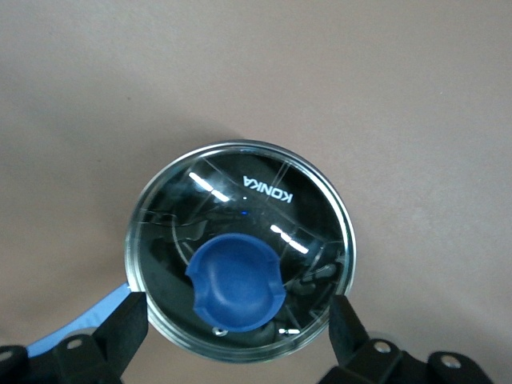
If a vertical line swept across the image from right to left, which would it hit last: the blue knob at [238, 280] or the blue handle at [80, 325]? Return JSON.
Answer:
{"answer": "the blue handle"}
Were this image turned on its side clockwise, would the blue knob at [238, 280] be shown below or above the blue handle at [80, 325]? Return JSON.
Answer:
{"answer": "below"}
